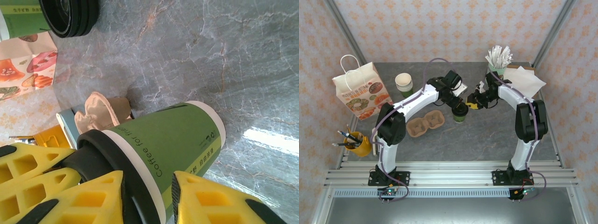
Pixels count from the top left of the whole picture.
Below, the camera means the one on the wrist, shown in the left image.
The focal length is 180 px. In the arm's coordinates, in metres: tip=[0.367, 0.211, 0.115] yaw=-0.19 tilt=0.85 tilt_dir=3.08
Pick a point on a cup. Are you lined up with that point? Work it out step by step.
Cup: pixel (182, 135)
Going straight down, the gripper lands at: (241, 111)
Error right in the picture ≈ -0.015 m
Error up in the picture ≈ -0.004 m
Picture right, in the arm's axes = (cos(yaw), sin(yaw)) = (cos(-0.19), sin(-0.19)) = (0.982, -0.189)
Picture up, in the arm's axes = (-sin(yaw), cos(yaw)) = (0.189, 0.982)
Move = error right × picture right + error up × picture up = -0.015 × (0.982, -0.189) + (-0.004) × (0.189, 0.982) = (-0.015, -0.001) m
Goal = tip + move = (0.367, 0.211) + (-0.015, -0.001) = (0.352, 0.210) m
Distance to move = √((-0.015)² + (-0.001)²) = 0.015 m
Lined up (within 0.02 m)? 0.015 < 0.02, so yes
